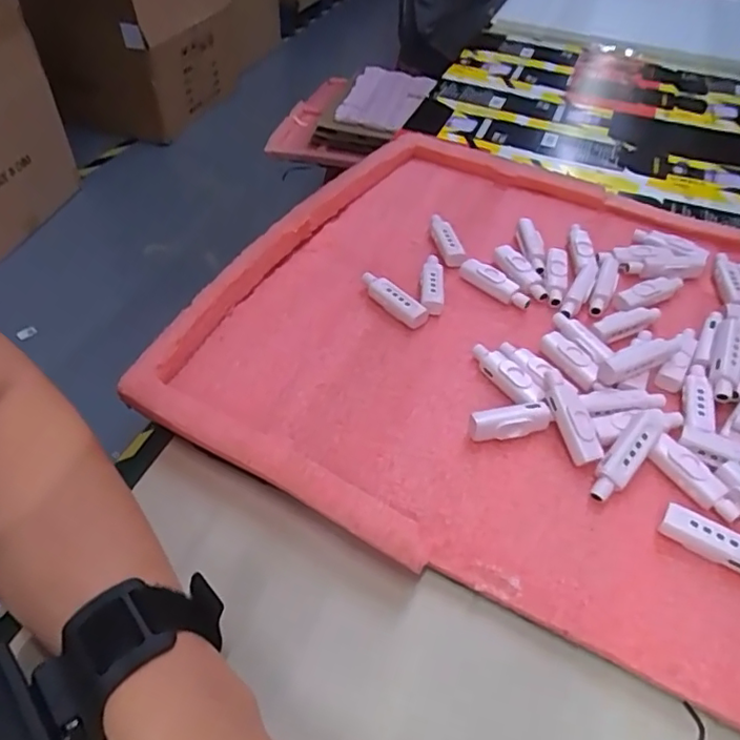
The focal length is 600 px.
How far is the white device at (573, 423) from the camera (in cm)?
33.9
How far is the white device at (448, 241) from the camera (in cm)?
45.8
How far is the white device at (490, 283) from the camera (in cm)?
43.0
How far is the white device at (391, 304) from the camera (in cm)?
41.3
